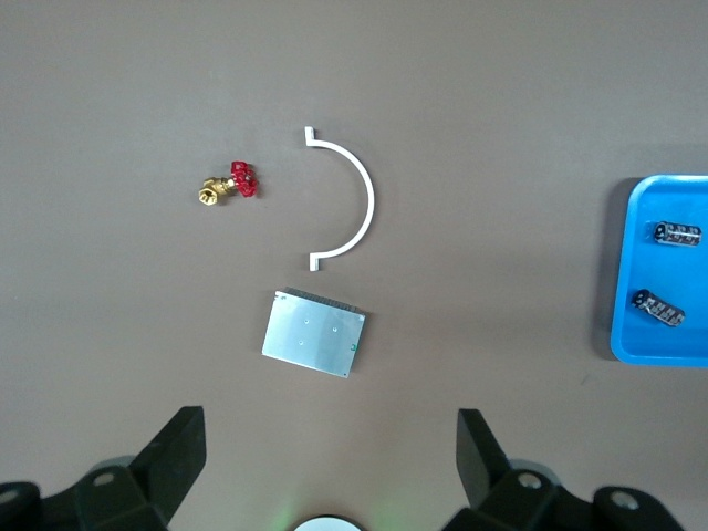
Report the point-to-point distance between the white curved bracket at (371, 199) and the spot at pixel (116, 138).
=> Roughly 37.6 centimetres in a straight line.
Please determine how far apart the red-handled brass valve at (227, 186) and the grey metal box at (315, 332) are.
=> Around 23.7 centimetres, point to point.
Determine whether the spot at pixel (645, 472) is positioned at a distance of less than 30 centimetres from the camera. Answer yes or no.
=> No
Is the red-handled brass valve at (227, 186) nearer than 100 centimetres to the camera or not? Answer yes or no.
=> Yes
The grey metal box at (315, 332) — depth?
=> Roughly 60.9 centimetres.
